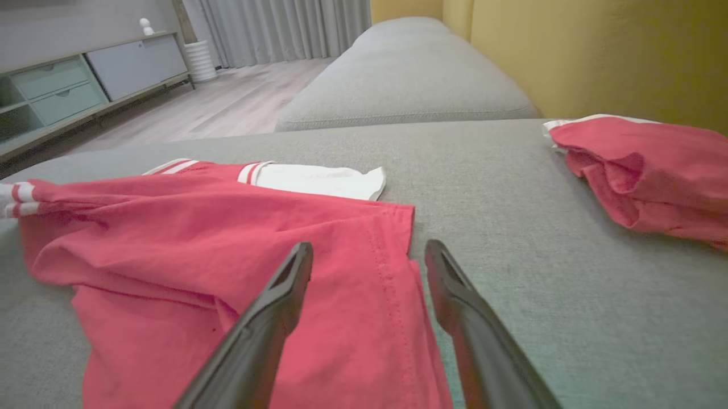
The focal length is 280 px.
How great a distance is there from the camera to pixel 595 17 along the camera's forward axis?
0.403 m

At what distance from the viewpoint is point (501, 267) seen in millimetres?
172

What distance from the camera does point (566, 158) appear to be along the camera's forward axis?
25.0 centimetres

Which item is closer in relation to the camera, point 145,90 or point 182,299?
point 182,299

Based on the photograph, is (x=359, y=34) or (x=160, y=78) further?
(x=359, y=34)

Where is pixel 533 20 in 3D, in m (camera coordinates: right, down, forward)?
(0.372, -0.456, 0.599)

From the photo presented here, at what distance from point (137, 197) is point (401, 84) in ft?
1.769

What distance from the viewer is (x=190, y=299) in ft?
0.504

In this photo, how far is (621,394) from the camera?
0.391ft

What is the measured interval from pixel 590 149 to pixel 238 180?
27.8 centimetres

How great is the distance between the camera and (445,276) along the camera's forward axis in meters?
0.087

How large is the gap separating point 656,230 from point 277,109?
76.79 inches

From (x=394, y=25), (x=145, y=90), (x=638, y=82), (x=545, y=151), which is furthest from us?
(x=145, y=90)

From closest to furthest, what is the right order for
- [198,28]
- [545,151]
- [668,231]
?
[668,231] → [545,151] → [198,28]

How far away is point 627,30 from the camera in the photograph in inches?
14.91

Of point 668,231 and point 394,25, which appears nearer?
point 668,231

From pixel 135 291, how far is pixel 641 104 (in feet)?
2.203

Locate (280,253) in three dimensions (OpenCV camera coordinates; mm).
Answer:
(-46, 14, 155)

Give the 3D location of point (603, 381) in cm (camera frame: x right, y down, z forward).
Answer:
(11.0, 7.1, 12.4)

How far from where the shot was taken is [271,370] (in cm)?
7.0

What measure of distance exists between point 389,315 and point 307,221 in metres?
0.085

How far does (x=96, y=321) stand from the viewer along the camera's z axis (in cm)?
14.4
